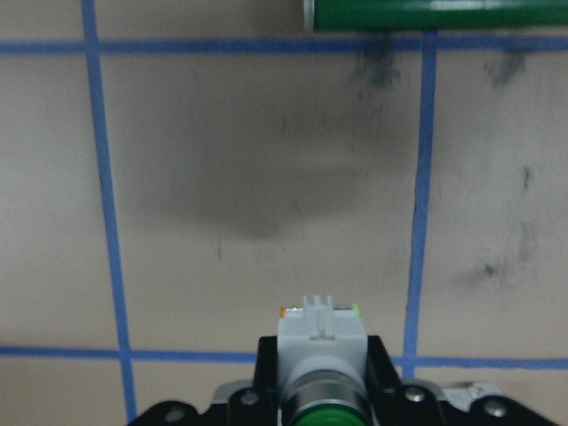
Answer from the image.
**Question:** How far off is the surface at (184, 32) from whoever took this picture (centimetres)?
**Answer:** 29.1 centimetres

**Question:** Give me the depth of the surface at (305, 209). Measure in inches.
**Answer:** 12.4 inches

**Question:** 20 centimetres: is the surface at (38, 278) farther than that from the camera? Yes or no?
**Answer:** yes

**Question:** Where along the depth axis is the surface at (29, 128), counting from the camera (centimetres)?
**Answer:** 30.9 centimetres

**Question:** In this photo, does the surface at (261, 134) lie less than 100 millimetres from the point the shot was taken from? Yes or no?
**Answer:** no

